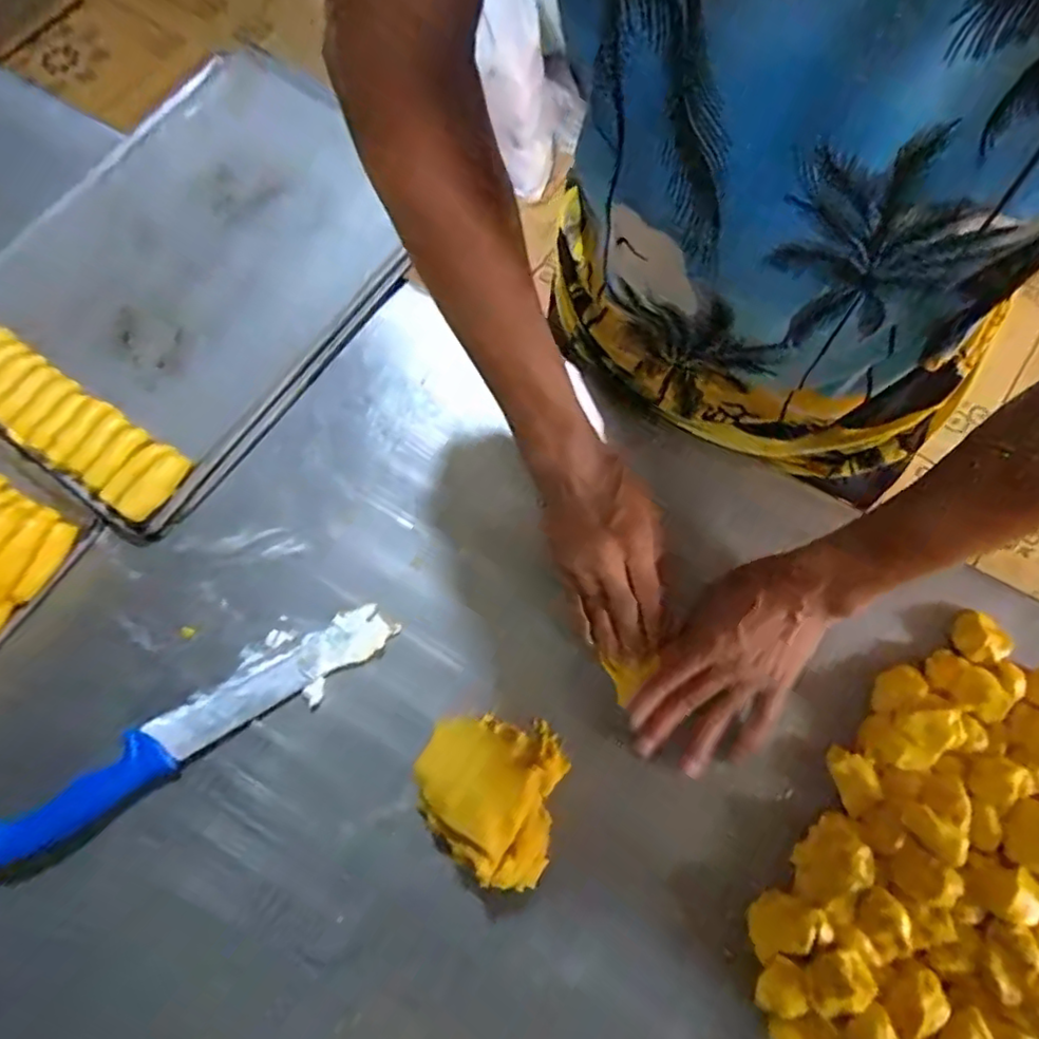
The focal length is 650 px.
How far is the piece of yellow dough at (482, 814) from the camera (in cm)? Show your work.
Opposite edges: (489, 714), (489, 889)
True size ≈ 12.7 cm
Size in the image = 889 - 714 = 175 px
Depth = focal length × true size / size in the image = 650 × 12.7 / 175 = 47.2 cm
